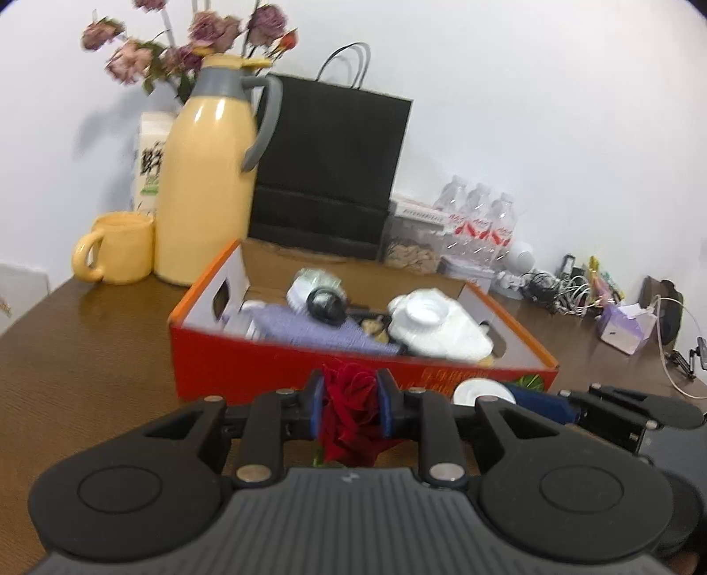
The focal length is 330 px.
**Okay, the black paper bag near (329, 168) versus the yellow thermos jug near (207, 185): which one's closer to the camera?**
Closer: the yellow thermos jug

**Judge whether the tissue pack near (625, 327) lies more than 27 cm away from the camera. (Y/N)**
Y.

**Check if the yellow mug near (117, 254) is closer to camera than the red-and-orange cardboard box near (283, 366). (Y/N)**
N.

**From the camera, how far is point (598, 360)?**
47.3 cm from the camera.

**How far away from the viewer does point (518, 277) sit?**
Maybe 71.7 cm.

**Compute the depth difference, point (508, 48) minus point (248, 277).**
12.0 cm more distance.

**What's the range from the camera to point (401, 142)?**
Depth: 50.1 cm.

